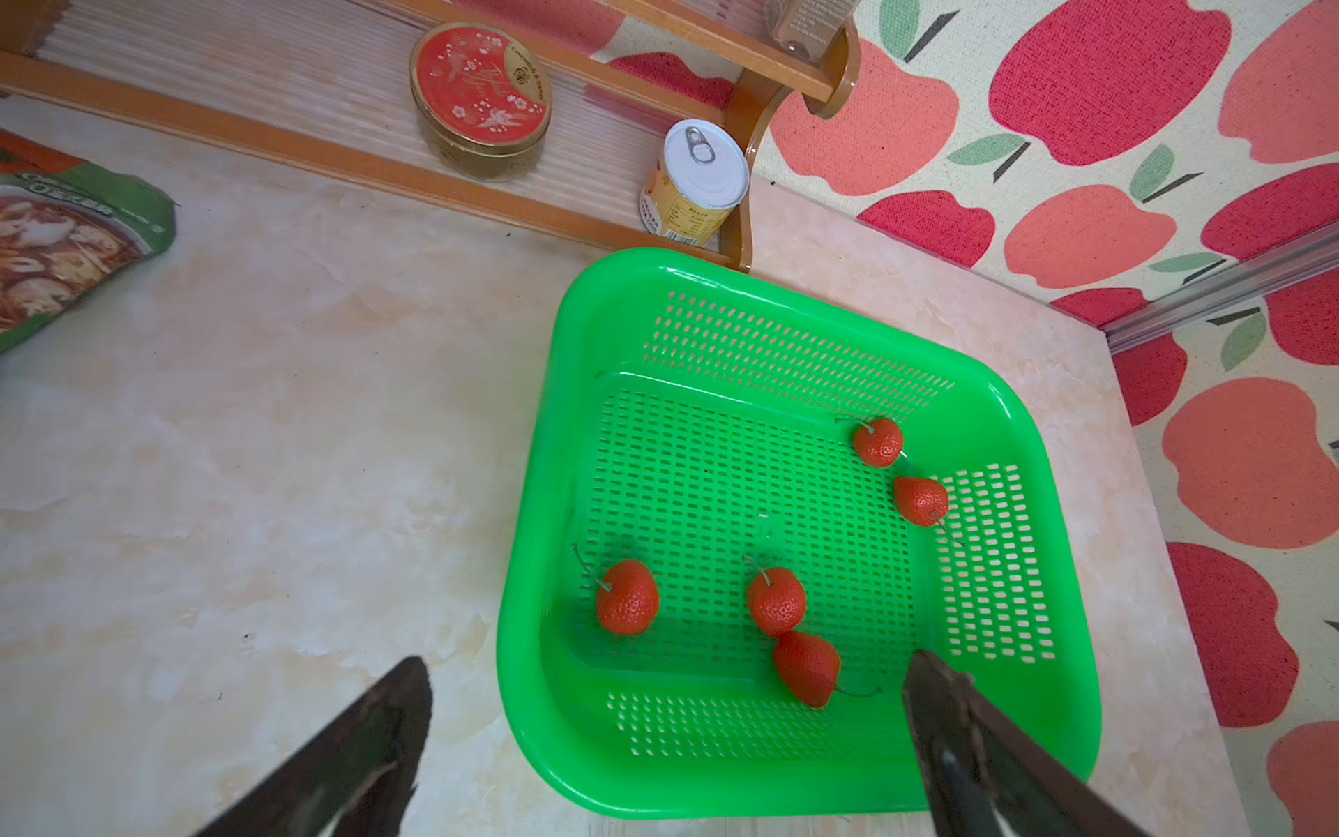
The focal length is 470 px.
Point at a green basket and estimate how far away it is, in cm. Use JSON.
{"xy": [694, 463], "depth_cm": 35.0}
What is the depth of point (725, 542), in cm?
33.9
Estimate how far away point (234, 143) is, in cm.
28.8
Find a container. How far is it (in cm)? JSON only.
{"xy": [476, 77], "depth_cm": 34.1}
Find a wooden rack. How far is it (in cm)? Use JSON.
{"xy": [109, 50], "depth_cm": 30.1}
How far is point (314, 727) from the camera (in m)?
0.233
